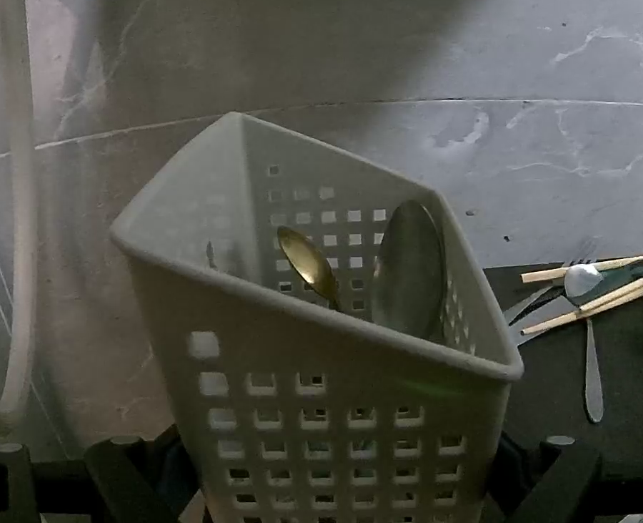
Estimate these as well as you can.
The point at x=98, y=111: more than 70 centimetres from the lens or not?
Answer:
nope
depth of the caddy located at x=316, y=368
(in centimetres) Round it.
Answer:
Somewhere near 10 centimetres.
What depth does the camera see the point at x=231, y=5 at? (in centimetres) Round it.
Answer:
33 centimetres, roughly.
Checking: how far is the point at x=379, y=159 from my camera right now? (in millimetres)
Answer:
The camera is 385 millimetres from the point at x=379, y=159.
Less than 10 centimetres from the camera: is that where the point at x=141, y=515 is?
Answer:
yep
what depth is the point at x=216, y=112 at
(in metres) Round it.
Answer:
It's roughly 0.37 metres from the lens.
